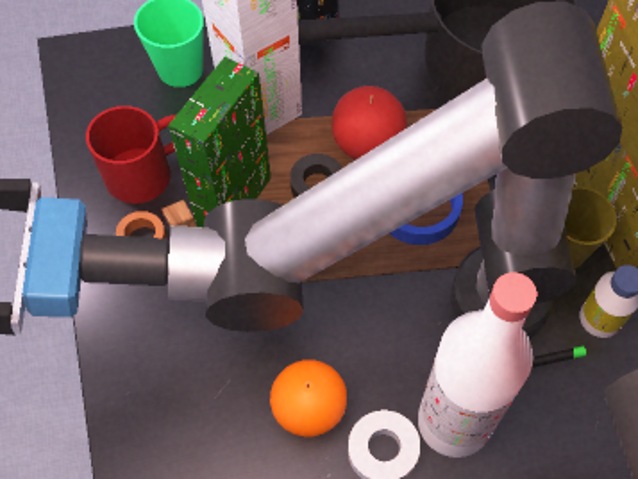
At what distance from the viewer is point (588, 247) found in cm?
84.2

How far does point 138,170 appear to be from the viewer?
0.900 metres

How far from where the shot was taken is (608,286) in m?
0.809

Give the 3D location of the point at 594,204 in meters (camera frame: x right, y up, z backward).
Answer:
(0.293, 0.038, -0.875)

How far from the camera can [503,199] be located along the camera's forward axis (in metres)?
0.676

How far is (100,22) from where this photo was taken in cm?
214.2

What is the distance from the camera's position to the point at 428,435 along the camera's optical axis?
79.6 cm

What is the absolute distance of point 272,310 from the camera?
2.378 feet

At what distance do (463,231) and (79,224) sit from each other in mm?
408

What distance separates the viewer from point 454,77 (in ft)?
3.242

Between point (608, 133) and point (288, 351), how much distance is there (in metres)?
0.429

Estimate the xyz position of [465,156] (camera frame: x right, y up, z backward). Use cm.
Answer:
(10.4, 5.8, -59.1)

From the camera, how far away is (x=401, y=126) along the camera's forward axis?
924mm

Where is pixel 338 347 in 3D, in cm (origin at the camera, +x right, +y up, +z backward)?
(2.1, -11.2, -86.6)
